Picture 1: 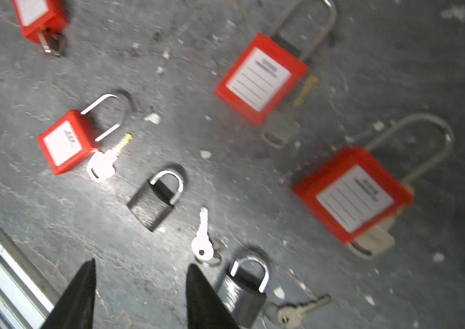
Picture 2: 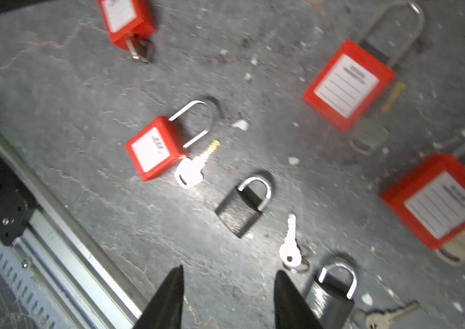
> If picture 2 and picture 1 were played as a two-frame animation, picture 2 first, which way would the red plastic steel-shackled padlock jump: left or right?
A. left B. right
A.
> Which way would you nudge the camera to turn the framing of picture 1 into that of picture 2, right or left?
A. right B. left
B.
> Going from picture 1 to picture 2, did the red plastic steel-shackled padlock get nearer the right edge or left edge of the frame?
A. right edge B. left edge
A.
